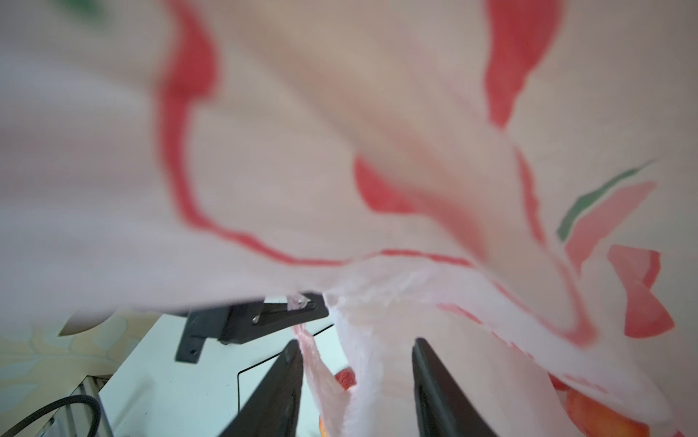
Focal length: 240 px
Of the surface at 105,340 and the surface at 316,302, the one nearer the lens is the surface at 316,302.
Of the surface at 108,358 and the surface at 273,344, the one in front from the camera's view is the surface at 273,344.
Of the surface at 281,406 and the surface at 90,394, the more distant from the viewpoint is the surface at 90,394.
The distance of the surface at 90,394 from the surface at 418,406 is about 758 mm.
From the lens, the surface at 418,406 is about 84 mm away.
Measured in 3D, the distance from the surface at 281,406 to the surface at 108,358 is 791 mm.
